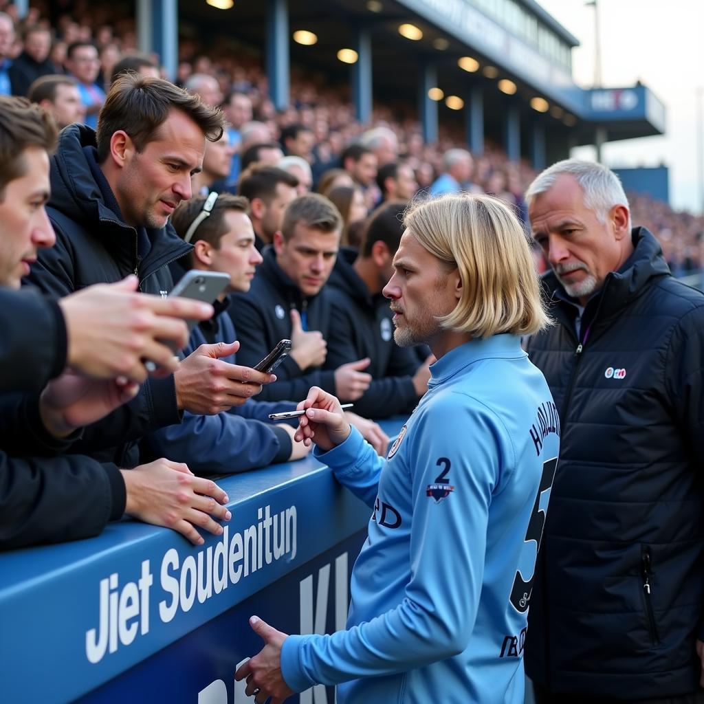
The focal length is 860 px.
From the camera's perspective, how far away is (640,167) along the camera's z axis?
49594mm

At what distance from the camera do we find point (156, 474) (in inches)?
73.4

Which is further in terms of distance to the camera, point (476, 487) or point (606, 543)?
point (606, 543)

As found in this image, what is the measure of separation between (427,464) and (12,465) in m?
0.77

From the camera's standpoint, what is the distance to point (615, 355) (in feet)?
8.41

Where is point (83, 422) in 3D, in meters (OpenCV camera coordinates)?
(-0.48, 0.13, 1.54)

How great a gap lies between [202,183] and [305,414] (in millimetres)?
3217

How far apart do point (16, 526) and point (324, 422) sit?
901 mm

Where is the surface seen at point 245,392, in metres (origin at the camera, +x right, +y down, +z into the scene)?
(-0.24, 0.09, 1.97)

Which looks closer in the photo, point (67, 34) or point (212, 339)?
point (212, 339)

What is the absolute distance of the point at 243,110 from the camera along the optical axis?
8305mm

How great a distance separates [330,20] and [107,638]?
20.0 m

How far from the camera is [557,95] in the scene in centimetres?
3212

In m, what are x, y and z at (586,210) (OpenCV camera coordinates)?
(0.75, -0.45, 2.73)

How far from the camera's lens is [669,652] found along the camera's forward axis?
7.94 ft

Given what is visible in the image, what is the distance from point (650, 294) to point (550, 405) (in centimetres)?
82

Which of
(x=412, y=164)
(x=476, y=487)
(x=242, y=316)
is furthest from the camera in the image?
(x=412, y=164)

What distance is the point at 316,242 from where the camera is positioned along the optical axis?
12.5ft

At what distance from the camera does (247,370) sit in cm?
196

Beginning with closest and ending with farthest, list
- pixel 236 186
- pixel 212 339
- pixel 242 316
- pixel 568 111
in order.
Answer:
pixel 212 339, pixel 242 316, pixel 236 186, pixel 568 111

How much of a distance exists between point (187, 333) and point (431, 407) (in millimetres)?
643

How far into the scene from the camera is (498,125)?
37750 mm

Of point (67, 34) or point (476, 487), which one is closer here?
point (476, 487)
